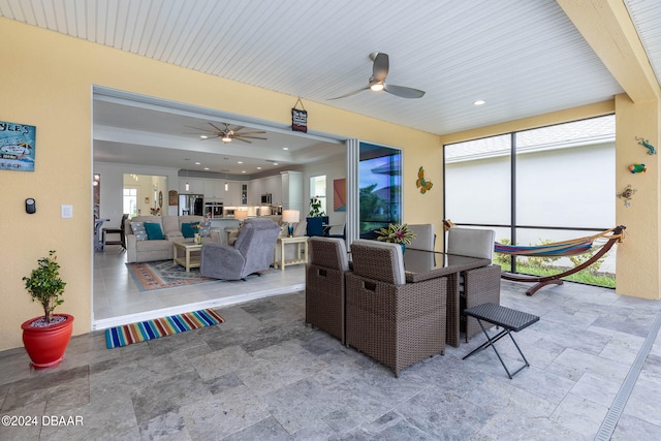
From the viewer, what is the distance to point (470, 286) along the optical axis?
2.76 metres

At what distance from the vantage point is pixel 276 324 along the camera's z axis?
323cm

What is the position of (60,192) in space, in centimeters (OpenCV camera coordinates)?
(-245, -25, 282)

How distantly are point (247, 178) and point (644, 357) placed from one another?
11716 mm

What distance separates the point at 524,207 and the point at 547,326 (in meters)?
3.08

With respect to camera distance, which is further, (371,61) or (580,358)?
(371,61)

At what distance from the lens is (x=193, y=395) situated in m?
2.01

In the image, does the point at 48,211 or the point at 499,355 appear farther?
the point at 48,211

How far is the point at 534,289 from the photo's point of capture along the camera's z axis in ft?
14.3

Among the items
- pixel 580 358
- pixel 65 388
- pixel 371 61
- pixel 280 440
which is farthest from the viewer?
pixel 371 61

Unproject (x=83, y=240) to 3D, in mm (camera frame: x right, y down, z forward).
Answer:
(-2340, 186, 2941)

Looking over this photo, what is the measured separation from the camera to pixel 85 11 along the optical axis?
8.15 ft

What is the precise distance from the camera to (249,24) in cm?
265

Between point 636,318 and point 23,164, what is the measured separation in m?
6.21

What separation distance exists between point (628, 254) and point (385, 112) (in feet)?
13.0

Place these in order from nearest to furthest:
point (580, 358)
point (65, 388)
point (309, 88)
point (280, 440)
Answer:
point (280, 440) < point (65, 388) < point (580, 358) < point (309, 88)

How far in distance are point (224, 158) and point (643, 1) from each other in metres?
7.97

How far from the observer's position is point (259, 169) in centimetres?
1088

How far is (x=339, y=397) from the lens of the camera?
6.53 ft

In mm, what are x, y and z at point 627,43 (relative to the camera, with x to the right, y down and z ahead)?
(2419, -1439, 2533)

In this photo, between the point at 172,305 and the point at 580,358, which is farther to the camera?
the point at 172,305

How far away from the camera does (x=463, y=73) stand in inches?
141

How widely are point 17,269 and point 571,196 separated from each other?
285 inches
